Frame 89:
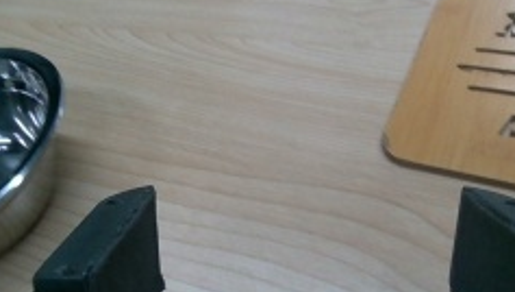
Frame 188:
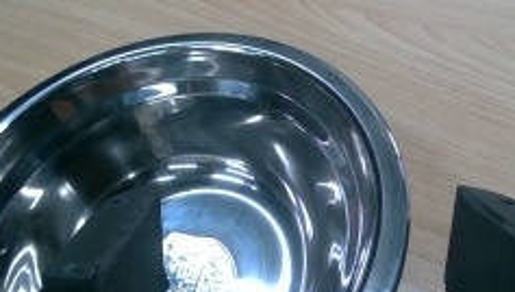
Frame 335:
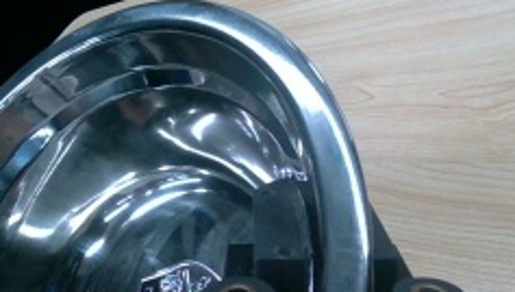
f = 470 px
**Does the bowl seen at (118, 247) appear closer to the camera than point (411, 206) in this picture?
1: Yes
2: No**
1

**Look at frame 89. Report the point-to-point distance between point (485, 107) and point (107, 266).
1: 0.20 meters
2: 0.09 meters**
1

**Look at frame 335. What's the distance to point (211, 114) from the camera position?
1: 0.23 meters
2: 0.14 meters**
2

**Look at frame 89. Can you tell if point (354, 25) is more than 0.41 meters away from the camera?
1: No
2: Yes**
1

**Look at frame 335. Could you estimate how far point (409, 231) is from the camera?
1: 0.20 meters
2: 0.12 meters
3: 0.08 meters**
1

